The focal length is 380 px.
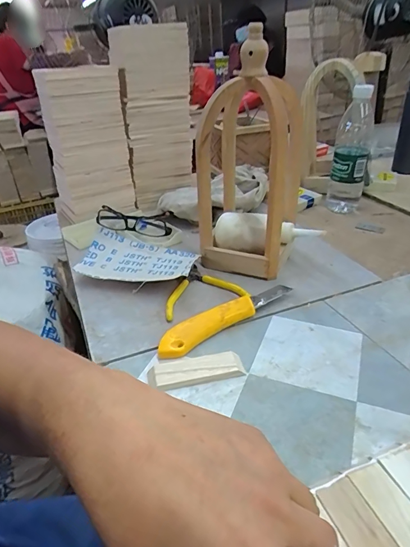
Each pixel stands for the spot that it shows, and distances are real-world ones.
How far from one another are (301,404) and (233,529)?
0.205 m

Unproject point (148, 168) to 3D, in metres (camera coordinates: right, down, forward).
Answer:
(-0.115, -0.214, 0.781)

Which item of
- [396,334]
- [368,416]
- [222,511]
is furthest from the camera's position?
[396,334]

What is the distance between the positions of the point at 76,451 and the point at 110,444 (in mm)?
16

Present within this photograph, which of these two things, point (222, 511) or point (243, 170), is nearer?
point (222, 511)

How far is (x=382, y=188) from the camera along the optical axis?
0.796m

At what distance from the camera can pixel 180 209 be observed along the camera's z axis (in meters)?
0.677

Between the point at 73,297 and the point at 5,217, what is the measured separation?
166.5cm

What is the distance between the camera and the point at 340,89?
1605 millimetres

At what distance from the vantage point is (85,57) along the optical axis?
2.359 m

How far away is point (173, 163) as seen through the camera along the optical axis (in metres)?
0.799

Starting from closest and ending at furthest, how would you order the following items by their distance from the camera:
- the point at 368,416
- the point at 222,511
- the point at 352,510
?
the point at 222,511 < the point at 352,510 < the point at 368,416

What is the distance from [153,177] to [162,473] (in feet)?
2.253

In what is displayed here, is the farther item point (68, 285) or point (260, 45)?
point (68, 285)

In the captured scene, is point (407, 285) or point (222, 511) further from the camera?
point (407, 285)

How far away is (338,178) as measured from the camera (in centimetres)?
71.5

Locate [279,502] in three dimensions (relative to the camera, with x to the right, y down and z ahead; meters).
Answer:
(0.037, 0.112, 0.187)

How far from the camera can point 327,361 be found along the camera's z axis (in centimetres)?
40.5

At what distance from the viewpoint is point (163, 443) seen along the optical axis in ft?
0.595

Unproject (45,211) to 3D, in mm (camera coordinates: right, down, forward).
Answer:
(-882, -344, 2127)

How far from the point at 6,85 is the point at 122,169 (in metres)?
2.097

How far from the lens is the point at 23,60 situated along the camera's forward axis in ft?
7.789

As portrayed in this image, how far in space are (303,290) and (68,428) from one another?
0.394 meters
